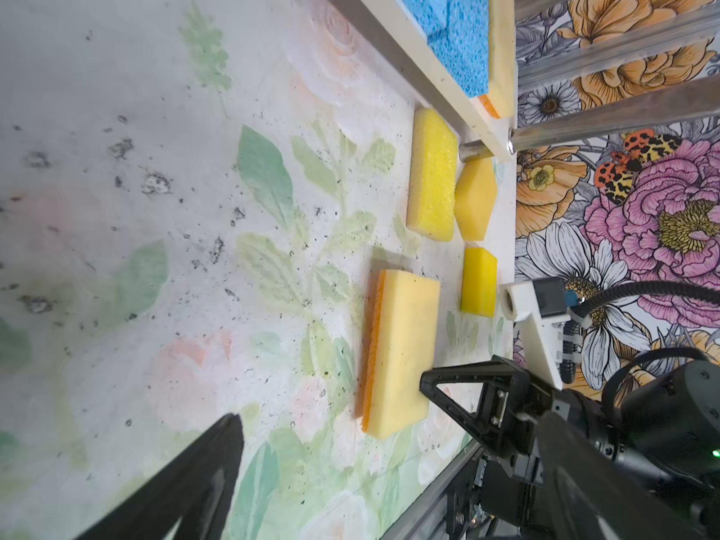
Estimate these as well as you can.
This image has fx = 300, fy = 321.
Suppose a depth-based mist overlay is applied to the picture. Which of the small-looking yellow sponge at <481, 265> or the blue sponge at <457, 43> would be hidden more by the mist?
the small-looking yellow sponge
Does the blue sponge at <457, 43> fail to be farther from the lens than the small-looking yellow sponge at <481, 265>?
yes
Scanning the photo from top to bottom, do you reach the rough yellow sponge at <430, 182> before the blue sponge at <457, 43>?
no
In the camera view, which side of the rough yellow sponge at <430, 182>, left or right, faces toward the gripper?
left
